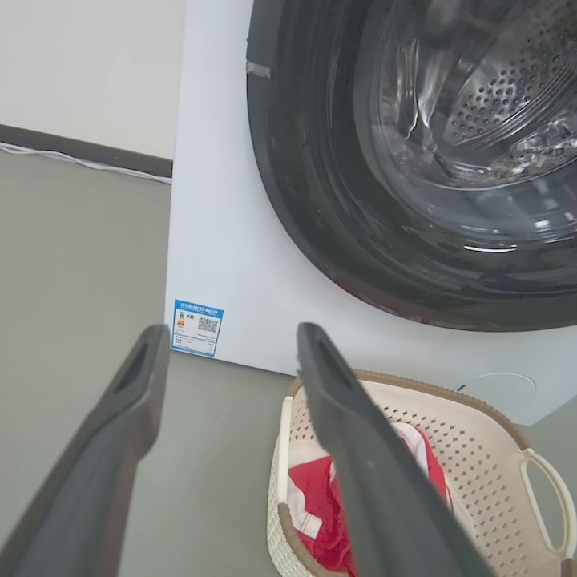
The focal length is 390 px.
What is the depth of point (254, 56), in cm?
31.3
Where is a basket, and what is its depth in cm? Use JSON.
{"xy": [483, 451], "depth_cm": 47.1}
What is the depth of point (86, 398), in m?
0.550
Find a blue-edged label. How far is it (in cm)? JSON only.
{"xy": [195, 319], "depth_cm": 55.1}
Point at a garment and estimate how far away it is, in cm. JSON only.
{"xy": [312, 495], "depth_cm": 45.2}
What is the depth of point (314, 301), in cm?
49.4
